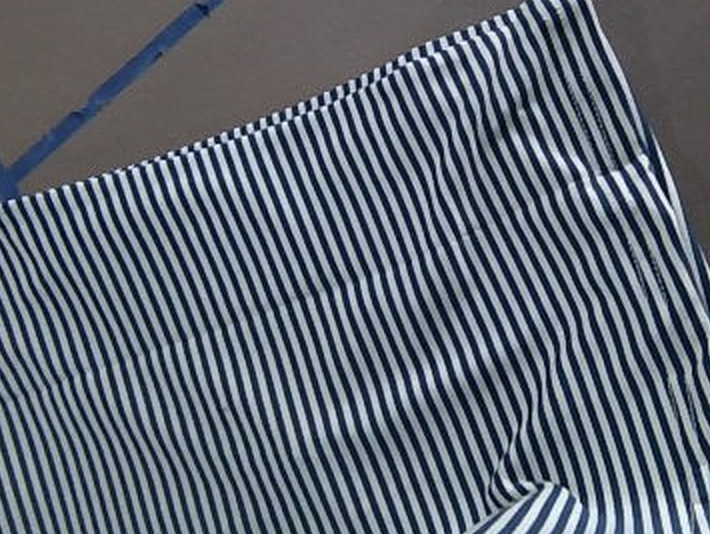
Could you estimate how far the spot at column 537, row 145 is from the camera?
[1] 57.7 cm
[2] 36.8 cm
2

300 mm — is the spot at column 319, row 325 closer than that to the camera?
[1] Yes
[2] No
2

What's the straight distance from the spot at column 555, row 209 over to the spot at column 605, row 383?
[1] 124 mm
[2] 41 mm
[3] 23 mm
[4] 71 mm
4

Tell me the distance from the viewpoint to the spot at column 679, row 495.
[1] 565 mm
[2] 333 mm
2

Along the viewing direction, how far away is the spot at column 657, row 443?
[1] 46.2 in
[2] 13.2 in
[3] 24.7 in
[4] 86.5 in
2

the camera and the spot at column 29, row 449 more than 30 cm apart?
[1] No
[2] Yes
2

